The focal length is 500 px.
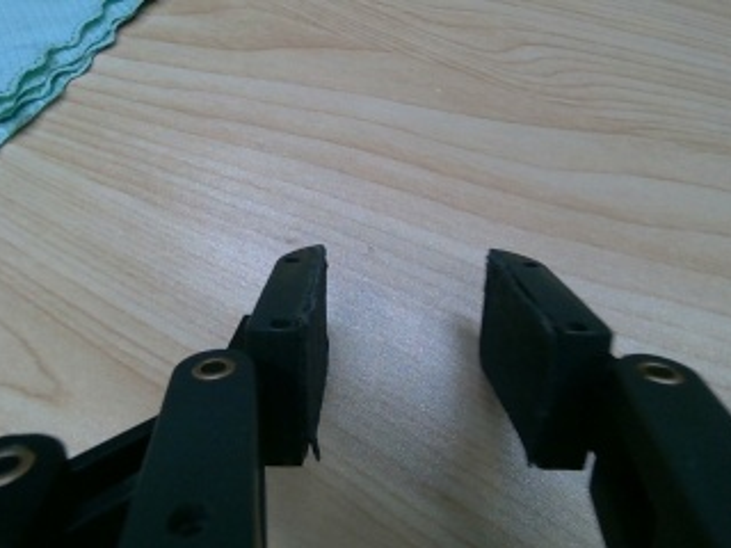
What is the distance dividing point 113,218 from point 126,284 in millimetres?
21

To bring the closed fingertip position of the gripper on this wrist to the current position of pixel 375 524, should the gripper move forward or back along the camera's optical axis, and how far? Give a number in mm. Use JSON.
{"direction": "back", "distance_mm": 21}

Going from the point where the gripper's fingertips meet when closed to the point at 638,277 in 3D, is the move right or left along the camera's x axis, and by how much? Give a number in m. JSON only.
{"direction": "right", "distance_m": 0.058}

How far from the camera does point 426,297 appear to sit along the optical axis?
4.57 inches

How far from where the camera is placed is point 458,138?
0.143 m

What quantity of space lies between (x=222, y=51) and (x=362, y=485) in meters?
0.139

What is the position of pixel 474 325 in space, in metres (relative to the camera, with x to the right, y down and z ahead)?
(0.025, 0.012, 0.113)

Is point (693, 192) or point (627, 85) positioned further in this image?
point (627, 85)

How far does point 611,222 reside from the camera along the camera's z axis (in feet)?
0.420

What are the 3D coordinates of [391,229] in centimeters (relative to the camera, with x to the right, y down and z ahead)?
(0.7, -1.1, 12.6)

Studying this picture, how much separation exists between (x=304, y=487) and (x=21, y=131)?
0.422 feet

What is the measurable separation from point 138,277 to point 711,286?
0.138m

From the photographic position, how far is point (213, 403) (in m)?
0.062

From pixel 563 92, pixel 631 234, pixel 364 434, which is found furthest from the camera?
pixel 563 92

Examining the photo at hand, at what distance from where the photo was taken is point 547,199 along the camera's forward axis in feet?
0.432

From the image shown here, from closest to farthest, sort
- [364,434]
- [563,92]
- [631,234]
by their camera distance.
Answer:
[364,434], [631,234], [563,92]

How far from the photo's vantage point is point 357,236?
125mm

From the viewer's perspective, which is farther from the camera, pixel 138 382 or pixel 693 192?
pixel 693 192

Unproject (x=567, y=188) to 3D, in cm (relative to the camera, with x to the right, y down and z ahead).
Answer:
(5.5, -2.3, 13.4)

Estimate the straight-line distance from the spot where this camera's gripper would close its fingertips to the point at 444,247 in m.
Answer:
0.020

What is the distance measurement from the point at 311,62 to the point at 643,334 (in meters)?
0.123

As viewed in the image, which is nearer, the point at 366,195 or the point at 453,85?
the point at 366,195

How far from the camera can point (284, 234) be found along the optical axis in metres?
0.125

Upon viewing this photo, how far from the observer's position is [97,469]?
0.202 feet

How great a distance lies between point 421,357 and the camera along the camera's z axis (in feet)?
0.356

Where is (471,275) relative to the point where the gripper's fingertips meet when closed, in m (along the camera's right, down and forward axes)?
(0.017, -0.006, 0.007)

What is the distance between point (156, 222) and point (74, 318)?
0.099 feet
